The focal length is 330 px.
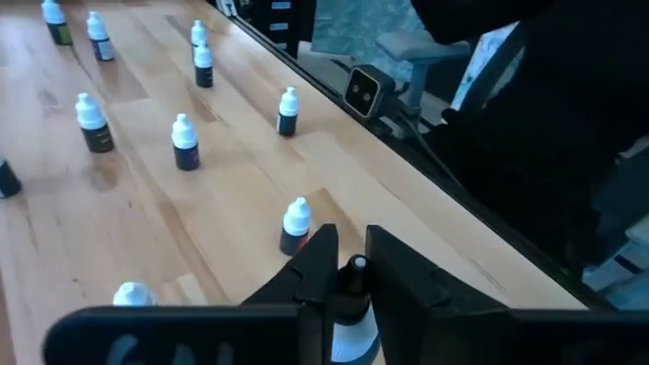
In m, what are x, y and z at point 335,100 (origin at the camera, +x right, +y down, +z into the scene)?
(0.011, -0.106, 0.408)

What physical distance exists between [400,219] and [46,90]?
0.365 m

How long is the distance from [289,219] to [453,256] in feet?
0.472

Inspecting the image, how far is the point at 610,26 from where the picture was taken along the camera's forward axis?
38.9 cm

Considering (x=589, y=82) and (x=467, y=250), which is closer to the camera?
(x=467, y=250)

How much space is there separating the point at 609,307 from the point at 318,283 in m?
0.310

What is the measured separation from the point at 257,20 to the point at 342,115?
437 millimetres

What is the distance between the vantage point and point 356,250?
0.256m

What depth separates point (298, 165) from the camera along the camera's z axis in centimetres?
31.4

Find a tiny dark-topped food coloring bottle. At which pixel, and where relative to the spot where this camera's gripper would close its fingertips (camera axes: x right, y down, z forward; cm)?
(352,304), offset (-0.2, 1.7, -1.1)

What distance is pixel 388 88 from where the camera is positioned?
0.356 metres

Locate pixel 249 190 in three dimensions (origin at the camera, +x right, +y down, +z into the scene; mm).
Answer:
(-65, 3, 279)

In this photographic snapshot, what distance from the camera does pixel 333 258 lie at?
8.1 cm

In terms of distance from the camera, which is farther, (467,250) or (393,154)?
(393,154)

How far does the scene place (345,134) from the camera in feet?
1.200

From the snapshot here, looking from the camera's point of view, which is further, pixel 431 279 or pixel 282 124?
pixel 282 124

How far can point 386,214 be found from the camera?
291 mm

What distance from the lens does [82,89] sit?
0.333 meters
